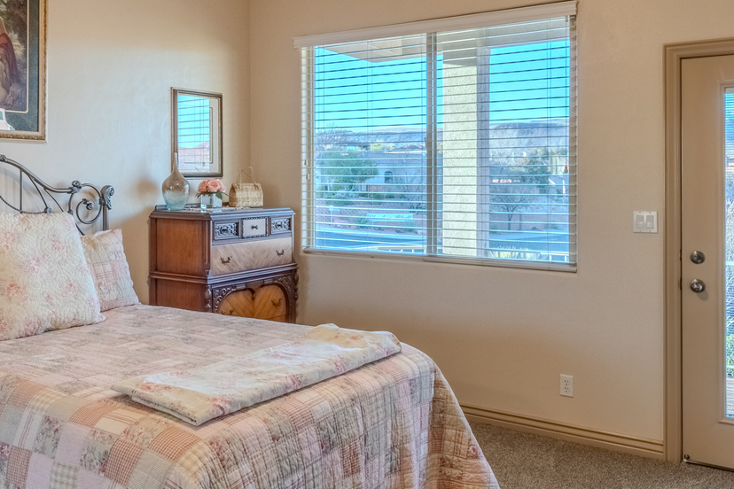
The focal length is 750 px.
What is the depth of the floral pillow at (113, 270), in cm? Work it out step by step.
Opposite edges: (100, 231), (118, 306)
Real span ≈ 39.1 cm
Apparent span = √((118 − 100)² + (306 − 231)²) = 77 px
Distance from the camera = focal length × real span / apparent span = 750 × 39.1 / 77 = 380.8 cm
